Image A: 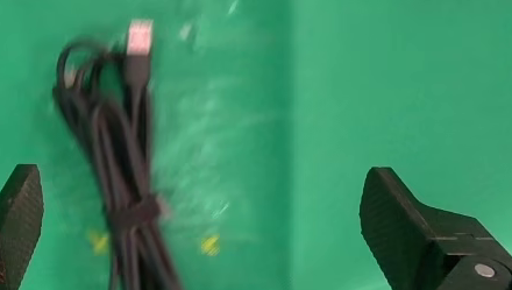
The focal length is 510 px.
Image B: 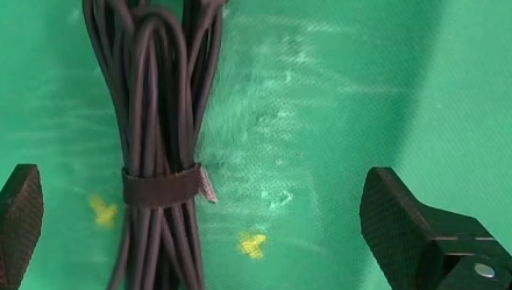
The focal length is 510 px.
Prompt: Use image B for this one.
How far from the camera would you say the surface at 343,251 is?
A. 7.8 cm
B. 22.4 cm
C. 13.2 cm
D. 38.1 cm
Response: B.

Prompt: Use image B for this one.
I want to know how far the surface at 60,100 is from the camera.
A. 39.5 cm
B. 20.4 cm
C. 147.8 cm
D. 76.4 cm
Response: B.

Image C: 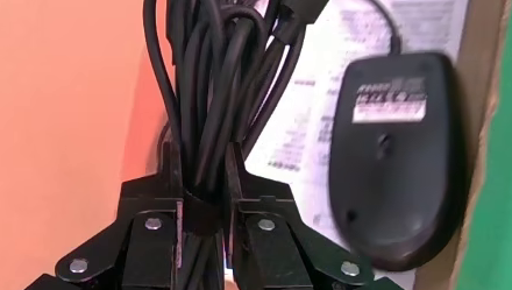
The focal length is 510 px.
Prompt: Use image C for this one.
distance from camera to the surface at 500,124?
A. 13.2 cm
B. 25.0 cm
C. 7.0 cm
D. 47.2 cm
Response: B.

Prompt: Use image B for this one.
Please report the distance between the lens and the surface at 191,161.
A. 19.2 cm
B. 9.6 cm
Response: A.

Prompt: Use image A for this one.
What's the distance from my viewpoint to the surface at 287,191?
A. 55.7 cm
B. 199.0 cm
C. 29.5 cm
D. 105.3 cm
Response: C.

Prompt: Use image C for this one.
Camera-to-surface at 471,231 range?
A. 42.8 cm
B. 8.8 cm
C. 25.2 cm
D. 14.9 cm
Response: C.

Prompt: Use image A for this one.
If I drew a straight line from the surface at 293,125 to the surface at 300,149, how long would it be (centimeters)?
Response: 1.4 cm

